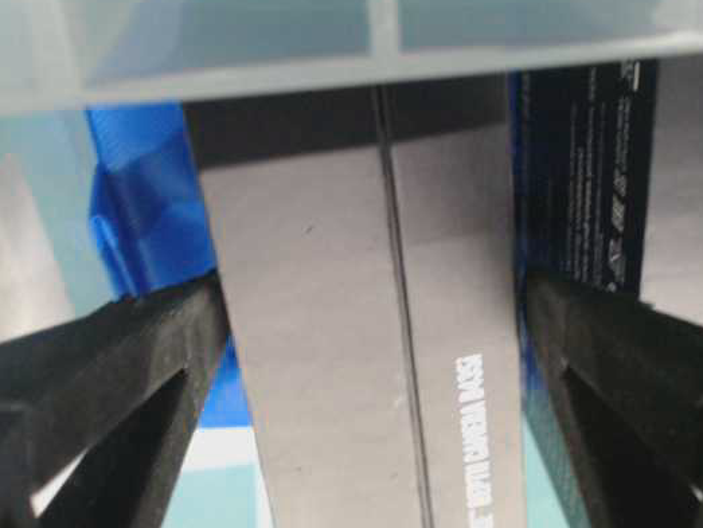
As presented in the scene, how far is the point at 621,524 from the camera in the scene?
122 mm

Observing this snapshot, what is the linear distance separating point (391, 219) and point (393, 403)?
3.6cm

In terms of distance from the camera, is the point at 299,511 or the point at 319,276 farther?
the point at 299,511

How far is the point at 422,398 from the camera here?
15.4 cm

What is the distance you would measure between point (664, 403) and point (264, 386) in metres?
0.075

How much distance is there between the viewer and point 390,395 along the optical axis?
6.06 inches

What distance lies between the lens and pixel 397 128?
132 millimetres

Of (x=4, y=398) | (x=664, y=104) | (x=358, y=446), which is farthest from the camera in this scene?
(x=358, y=446)

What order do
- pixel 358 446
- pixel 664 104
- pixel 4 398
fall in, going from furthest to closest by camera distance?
pixel 358 446 > pixel 664 104 > pixel 4 398

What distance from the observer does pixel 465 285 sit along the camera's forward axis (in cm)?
14.4

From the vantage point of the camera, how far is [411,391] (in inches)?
6.05

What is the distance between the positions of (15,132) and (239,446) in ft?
0.415

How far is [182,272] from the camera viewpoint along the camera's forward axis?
0.196m

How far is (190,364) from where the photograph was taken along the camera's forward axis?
14.7 centimetres

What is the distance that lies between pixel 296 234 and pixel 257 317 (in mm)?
17

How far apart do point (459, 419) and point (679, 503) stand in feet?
0.144

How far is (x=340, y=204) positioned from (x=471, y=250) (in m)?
0.023

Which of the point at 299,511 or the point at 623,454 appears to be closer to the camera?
the point at 623,454

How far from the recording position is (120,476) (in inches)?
5.18

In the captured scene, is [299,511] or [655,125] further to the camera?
[299,511]

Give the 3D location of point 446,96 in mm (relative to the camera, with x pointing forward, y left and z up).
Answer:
(131, -15, 26)

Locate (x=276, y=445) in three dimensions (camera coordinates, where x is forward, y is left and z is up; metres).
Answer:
(0.158, 0.014, -0.033)

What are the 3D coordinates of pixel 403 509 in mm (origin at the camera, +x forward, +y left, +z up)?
(166, -10, -48)
